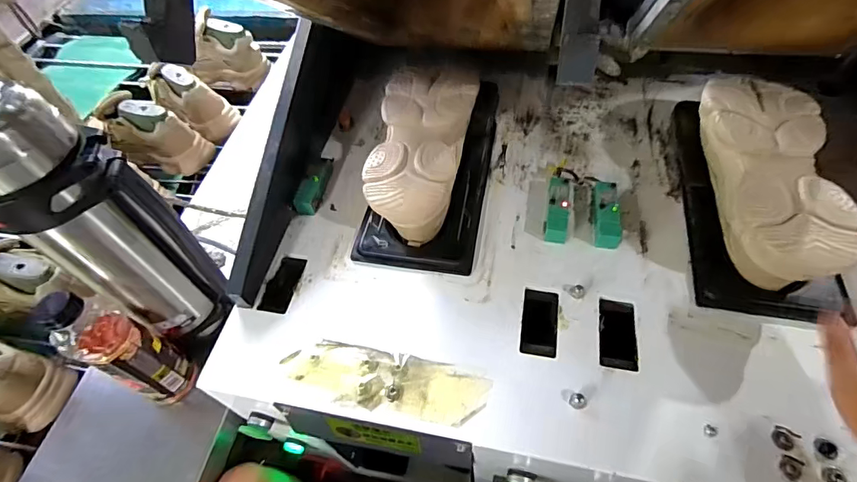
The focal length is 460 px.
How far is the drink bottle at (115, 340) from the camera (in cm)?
55.4
